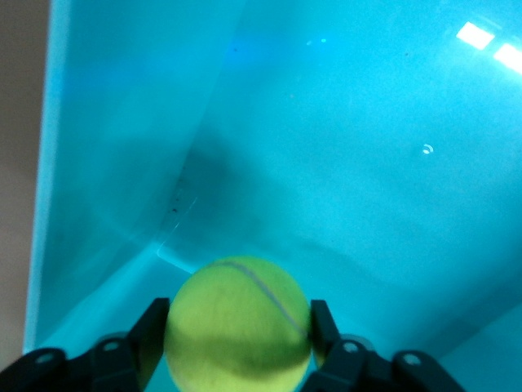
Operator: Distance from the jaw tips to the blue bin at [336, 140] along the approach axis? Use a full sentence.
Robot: Depth-wise, along the approach, the blue bin lies in front of the fingers by 15 millimetres.
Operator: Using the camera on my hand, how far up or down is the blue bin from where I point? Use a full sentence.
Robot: In gripper coordinates, the vertical delta from the gripper's pointing axis to the blue bin is 89 millimetres up.
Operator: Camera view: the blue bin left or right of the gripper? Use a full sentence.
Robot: From the hand's current position, the blue bin is to the right.
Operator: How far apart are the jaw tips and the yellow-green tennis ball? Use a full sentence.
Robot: Measured from the fingertips, the yellow-green tennis ball is 33 millimetres away.
